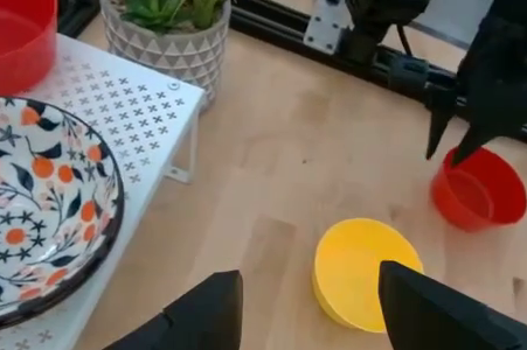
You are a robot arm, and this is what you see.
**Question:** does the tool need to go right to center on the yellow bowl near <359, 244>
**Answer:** Yes.

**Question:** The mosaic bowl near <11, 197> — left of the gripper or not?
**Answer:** Yes.

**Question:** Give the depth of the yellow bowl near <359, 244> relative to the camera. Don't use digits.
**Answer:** Four hundred twenty-seven millimetres.

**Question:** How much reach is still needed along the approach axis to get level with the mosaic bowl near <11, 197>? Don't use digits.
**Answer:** One hundred nine millimetres.

